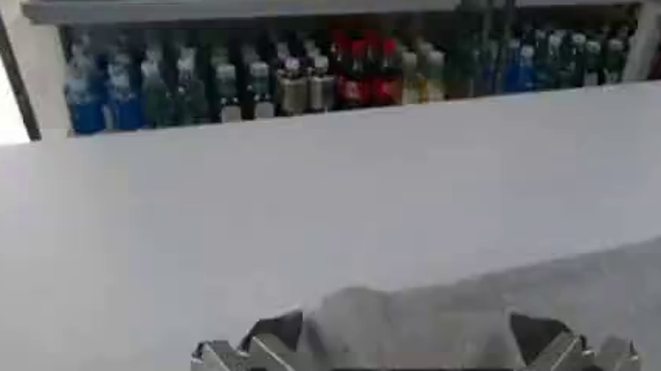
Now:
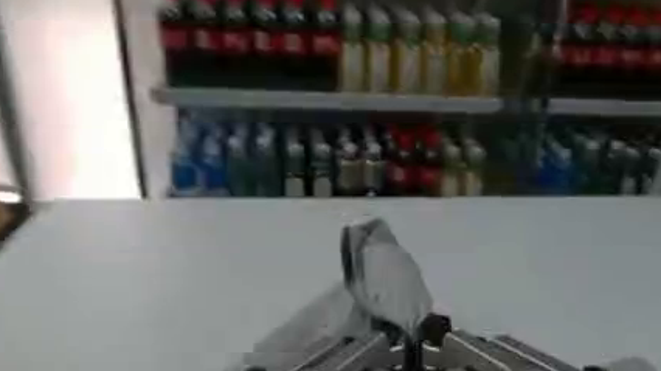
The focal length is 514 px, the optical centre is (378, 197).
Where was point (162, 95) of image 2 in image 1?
[37, 11]
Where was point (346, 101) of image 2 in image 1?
[283, 6]
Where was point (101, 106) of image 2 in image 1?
out of view
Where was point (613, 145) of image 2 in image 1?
[574, 38]
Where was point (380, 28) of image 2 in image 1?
out of view
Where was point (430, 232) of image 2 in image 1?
[499, 142]
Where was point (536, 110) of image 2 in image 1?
[499, 4]
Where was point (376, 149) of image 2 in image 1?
[322, 63]
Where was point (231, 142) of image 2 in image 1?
[143, 68]
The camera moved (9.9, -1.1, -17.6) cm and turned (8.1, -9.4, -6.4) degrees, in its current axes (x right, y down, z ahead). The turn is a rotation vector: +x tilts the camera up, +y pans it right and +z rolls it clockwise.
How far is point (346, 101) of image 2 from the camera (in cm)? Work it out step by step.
Match in image 1: (283, 6)
Lens distortion: small
Without the rotation = (283, 6) rotated by (-8.1, 9.4, 6.4) degrees = (387, 83)
Shift in x = 387 - 346 = 41 px
Pixels from centre = 387 - 378 = 9 px
Depth = (focal length * move right - pixels from centre * move ahead) / shift = (514 * 9.9 - 9 * (-17.6)) / 41 = (5088.6 - (-158.4)) / 41 = 5247 / 41 = 128.0 cm
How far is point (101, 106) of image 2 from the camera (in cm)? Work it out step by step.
Match in image 1: out of view, so can't triangulate
Depth ≈ 181.8 cm
